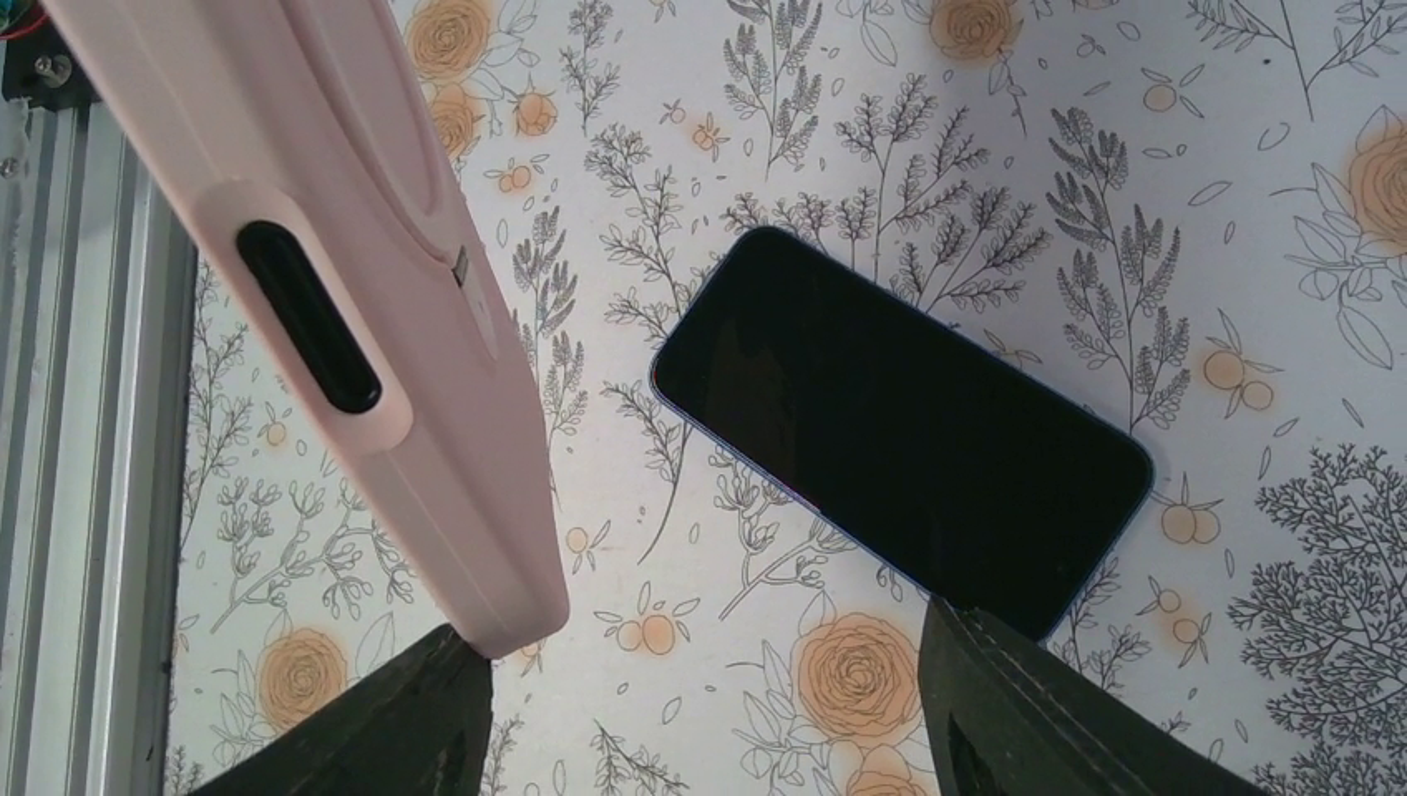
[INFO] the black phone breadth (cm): 7
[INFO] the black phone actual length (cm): 15
